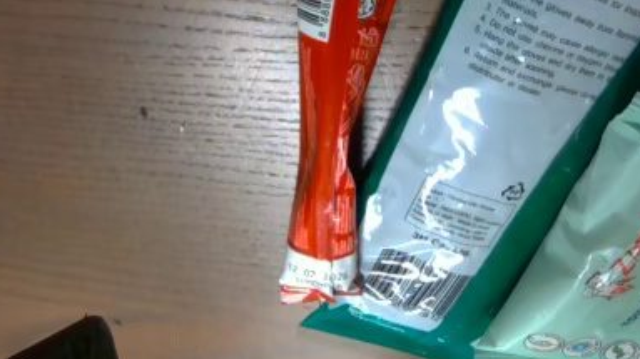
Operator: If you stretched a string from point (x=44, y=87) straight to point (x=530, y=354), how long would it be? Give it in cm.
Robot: About 20.6 cm
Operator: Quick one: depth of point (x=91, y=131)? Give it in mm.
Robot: About 212 mm
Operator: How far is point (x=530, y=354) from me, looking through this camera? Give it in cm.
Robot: About 20.5 cm
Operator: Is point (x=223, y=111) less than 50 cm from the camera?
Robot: Yes
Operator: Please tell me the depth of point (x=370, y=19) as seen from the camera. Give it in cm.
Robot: About 15.5 cm
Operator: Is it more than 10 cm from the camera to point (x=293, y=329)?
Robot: Yes
